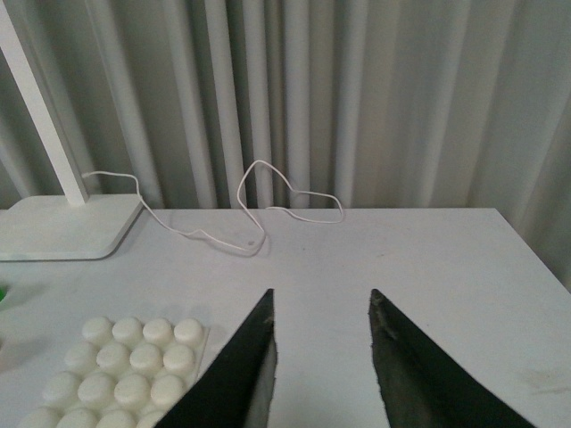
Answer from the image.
Input: Is the spot at pixel (27, 316) more in the foreground than the spot at pixel (56, 224)?
Output: yes
Input: Does the spot at pixel (120, 148) lie beyond 0.3 metres of the camera?
Output: yes
Input: Depth reading at the spot at pixel (143, 332)?
Output: roughly 0.345 metres
Input: From this vantage point, how far off is the spot at pixel (247, 276)?
Output: roughly 0.444 metres
